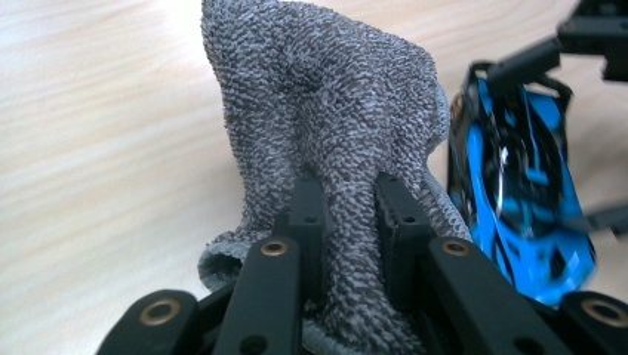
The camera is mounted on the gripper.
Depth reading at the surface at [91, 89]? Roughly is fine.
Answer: 20 centimetres.
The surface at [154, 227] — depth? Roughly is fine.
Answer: 16 centimetres.
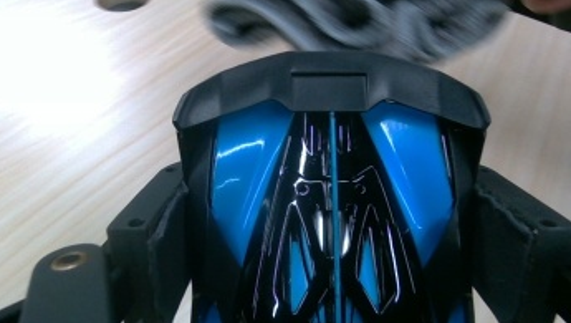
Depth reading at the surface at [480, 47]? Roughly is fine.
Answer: 34 centimetres.
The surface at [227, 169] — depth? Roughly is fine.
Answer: 7 centimetres.
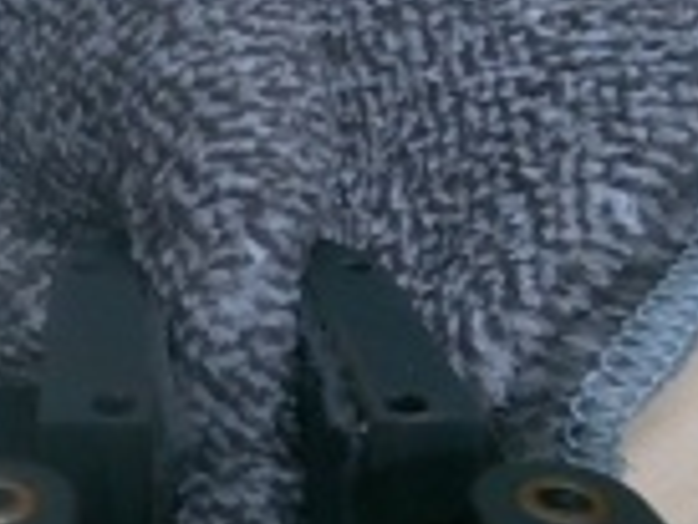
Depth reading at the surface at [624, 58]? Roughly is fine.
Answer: 10 centimetres.
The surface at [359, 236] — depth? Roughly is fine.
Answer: 10 centimetres.
